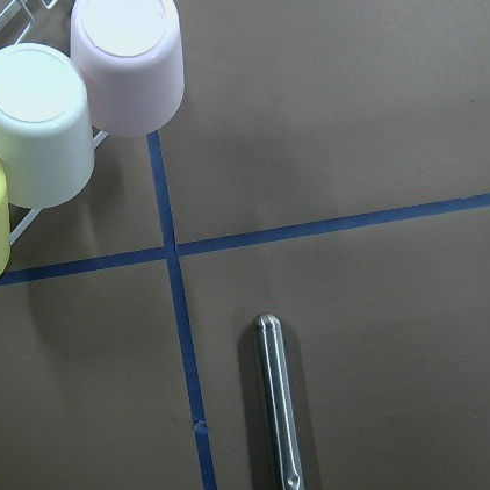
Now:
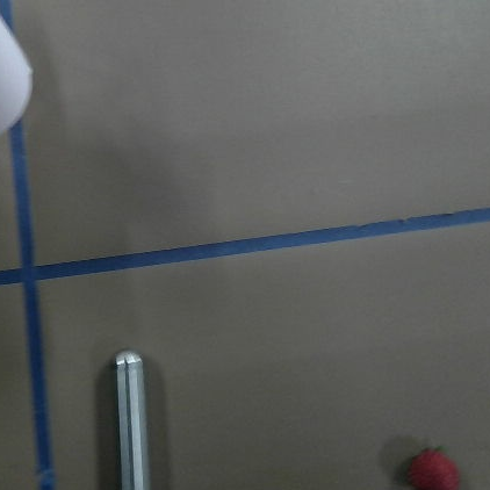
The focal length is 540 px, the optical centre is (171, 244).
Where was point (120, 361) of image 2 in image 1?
[260, 323]
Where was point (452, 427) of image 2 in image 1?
out of view
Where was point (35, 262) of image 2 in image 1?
[175, 241]
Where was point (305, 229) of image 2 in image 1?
[416, 202]
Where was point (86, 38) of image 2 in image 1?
[208, 43]
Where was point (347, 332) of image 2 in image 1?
[460, 292]
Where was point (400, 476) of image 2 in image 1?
out of view
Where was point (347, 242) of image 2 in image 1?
[455, 212]
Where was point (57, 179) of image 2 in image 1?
[191, 167]
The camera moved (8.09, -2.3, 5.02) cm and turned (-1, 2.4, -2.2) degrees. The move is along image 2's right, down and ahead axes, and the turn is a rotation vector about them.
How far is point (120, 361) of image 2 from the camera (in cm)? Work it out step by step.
In image 1: (260, 323)
Lens distortion: small
With the camera's turn undone = (260, 323) rotated by (1, -2.4, 2.2) degrees = (234, 316)
Shift in x = 234 − 120 = 114 px
Pixels from centre = 234 − 171 = 63 px
Depth = (focal length × move right − pixels from centre × move ahead) ÷ shift = (540 × 8.09 − 63 × 5.02) ÷ 114 = (4368.6 − 316.26) ÷ 114 = 4052.34 ÷ 114 = 35.5 cm
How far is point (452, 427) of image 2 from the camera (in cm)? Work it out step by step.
In image 1: out of view, so can't triangulate
Estimated depth ≈ 36.8 cm
